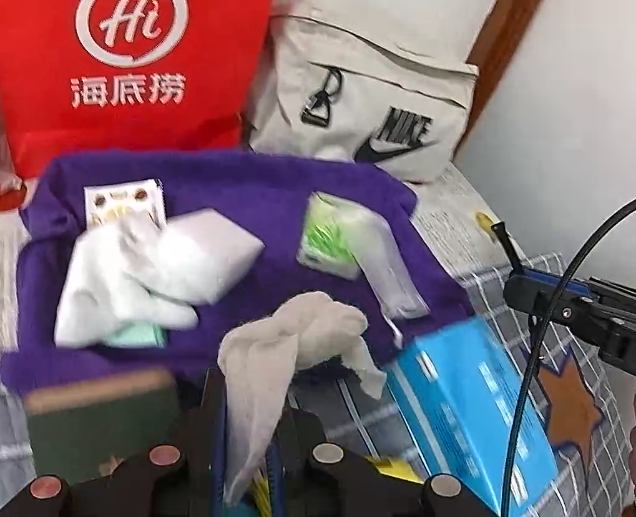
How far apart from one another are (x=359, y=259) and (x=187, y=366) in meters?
0.17

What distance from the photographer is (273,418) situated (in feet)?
0.30

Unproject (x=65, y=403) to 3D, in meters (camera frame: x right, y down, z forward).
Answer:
(-0.112, 0.066, 0.137)

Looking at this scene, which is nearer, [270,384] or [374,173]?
[270,384]

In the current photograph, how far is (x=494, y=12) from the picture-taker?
54.9cm

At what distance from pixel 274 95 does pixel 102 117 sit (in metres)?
0.17

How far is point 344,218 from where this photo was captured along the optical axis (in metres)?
0.33

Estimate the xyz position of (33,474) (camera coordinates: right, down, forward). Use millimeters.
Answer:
(-153, 122, 144)

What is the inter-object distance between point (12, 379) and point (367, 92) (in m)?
0.40

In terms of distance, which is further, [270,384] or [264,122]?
[264,122]

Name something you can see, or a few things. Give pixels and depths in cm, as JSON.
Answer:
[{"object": "grey-white sock", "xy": [286, 343], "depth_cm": 11.6}, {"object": "beige Nike bag", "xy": [367, 112], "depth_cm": 38.7}, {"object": "red paper bag", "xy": [136, 30], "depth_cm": 22.9}, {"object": "blue box", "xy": [474, 411], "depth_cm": 23.3}, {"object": "purple towel", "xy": [261, 199], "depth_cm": 35.9}, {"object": "green book", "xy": [105, 424], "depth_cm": 14.0}]

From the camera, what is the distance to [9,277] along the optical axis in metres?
0.22

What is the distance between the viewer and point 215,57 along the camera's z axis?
11.03 inches

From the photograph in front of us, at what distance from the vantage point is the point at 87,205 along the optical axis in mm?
254

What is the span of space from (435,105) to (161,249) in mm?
385

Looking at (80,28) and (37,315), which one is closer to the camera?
(37,315)

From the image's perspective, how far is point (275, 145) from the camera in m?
0.39

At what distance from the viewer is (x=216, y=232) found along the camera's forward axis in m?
0.25
